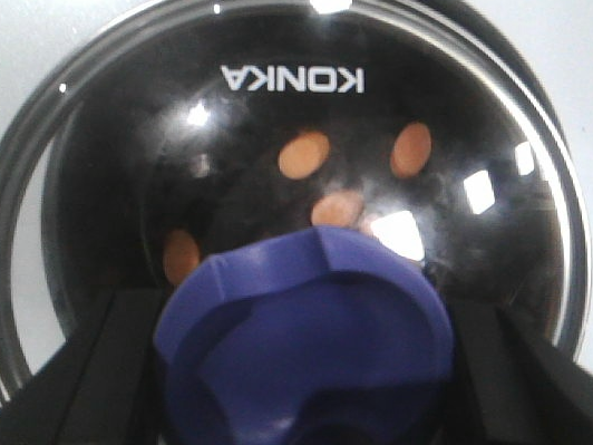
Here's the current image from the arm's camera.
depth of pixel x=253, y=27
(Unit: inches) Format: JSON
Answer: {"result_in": 7}
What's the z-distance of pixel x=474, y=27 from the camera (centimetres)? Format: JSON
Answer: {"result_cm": 17}
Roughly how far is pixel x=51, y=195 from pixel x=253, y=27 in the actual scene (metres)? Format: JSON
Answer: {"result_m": 0.08}
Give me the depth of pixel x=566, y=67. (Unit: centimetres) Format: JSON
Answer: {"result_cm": 27}
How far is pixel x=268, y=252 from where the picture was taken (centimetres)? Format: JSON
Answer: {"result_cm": 9}
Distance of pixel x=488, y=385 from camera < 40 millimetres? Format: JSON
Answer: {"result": false}
